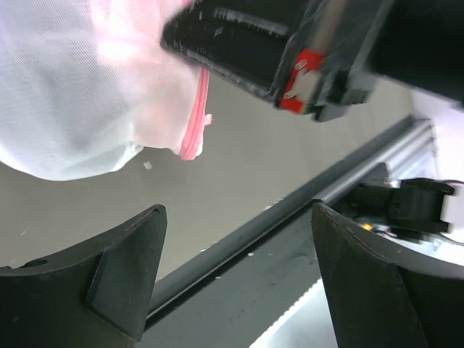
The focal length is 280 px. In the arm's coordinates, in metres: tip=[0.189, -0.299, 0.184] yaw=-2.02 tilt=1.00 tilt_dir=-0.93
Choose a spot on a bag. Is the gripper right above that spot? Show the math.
Bag: pixel (92, 90)
Spot straight below the gripper: (143, 190)
Gap right in the image ≈ -0.063 m
Gap up in the image ≈ 0.065 m
Image right, in the arm's axes = (cos(yaw), sin(yaw)) = (cos(-2.02), sin(-2.02)) = (-0.434, -0.901)
Image up, in the arm's axes = (-sin(yaw), cos(yaw)) = (0.901, -0.434)
Move = gap right × image right + gap up × image up = -0.063 × (-0.434, -0.901) + 0.065 × (0.901, -0.434) = (0.086, 0.029) m
New position = tip + move = (0.189, -0.299) + (0.086, 0.029) = (0.275, -0.270) m
Length of the move = √(0.086² + 0.029²) = 0.091 m
Lined up (within 0.02 m)? 0.091 ≥ 0.02, so no
